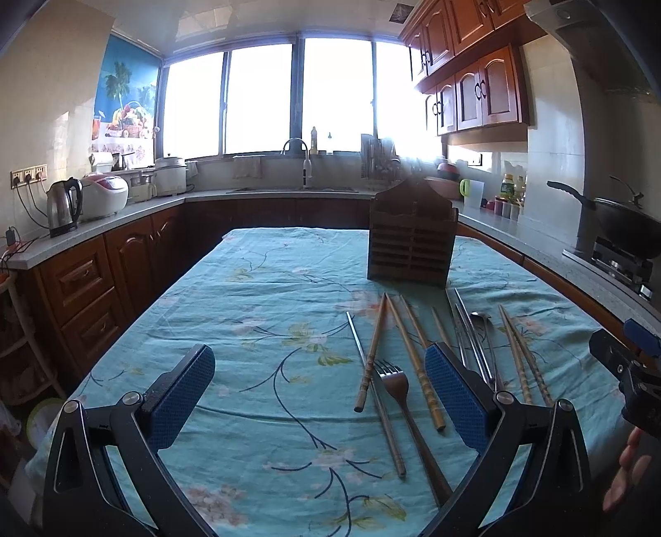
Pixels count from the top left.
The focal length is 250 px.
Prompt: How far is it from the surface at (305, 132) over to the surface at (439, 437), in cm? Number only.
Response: 216

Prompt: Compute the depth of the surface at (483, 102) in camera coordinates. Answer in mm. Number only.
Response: 880

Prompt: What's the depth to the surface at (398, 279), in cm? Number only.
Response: 42

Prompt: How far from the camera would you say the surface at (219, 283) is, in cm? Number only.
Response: 40

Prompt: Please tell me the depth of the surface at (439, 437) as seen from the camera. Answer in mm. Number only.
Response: 149

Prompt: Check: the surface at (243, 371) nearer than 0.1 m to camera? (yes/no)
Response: No.

